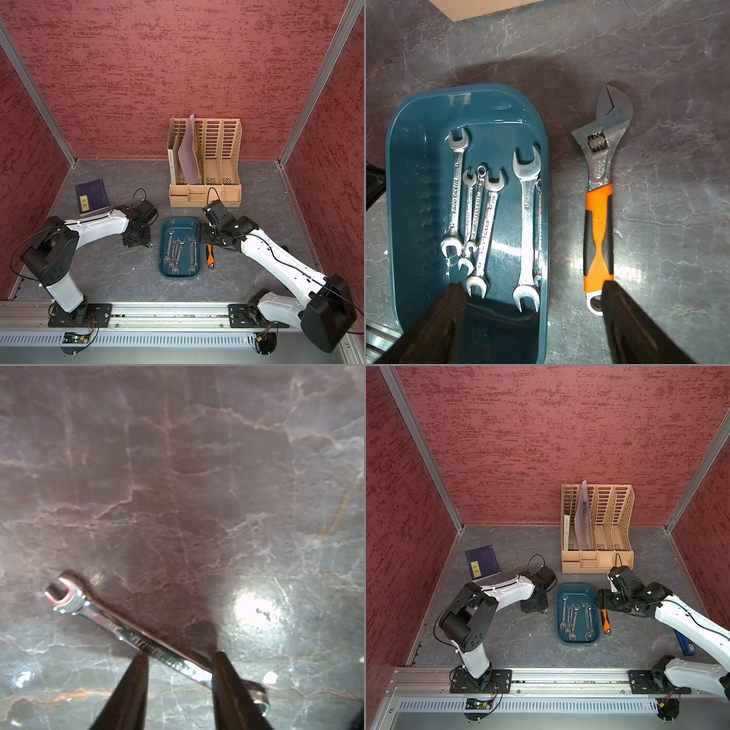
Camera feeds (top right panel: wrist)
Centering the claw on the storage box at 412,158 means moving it 13 cm to the left and 1 cm up.
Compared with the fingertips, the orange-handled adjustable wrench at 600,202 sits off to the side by 6 cm to the right.
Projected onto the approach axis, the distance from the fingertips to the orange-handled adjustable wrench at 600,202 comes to 10 cm.
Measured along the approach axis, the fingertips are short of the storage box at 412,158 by 15 cm.
